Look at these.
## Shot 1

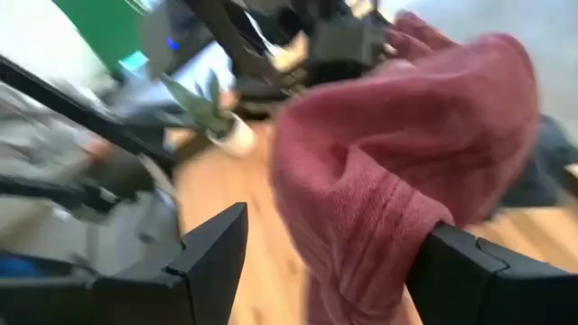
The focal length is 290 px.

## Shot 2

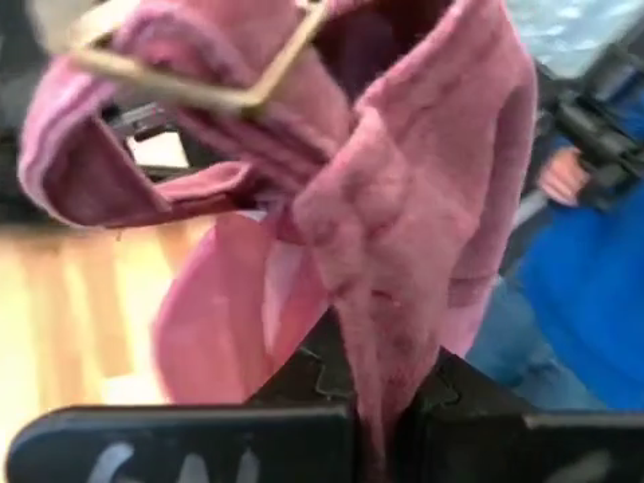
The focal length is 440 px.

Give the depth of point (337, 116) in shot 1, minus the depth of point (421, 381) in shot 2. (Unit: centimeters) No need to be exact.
5 centimetres
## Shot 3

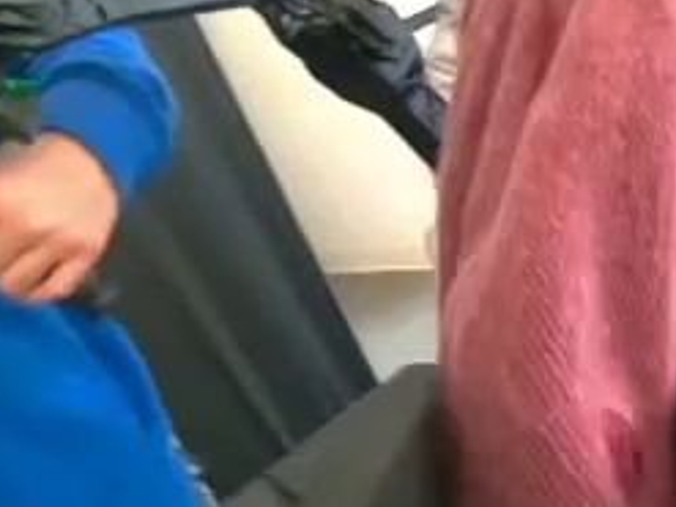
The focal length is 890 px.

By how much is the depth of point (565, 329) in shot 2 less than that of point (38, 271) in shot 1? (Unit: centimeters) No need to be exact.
140 centimetres
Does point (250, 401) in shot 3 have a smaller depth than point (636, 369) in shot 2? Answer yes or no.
no
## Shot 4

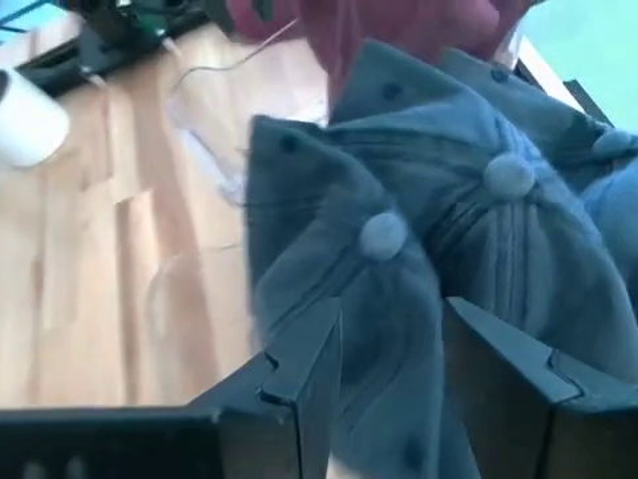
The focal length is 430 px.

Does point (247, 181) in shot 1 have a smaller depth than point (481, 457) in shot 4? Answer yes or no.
no
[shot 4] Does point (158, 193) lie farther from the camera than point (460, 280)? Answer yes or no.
yes
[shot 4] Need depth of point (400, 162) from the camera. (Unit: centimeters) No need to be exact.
17 centimetres
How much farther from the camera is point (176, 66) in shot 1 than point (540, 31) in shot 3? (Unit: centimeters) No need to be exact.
99 centimetres
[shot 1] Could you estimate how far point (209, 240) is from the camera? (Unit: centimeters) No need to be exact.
7 centimetres
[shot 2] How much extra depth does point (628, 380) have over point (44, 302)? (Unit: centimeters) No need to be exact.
25 centimetres
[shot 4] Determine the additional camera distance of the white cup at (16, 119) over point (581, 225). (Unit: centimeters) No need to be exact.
38 centimetres
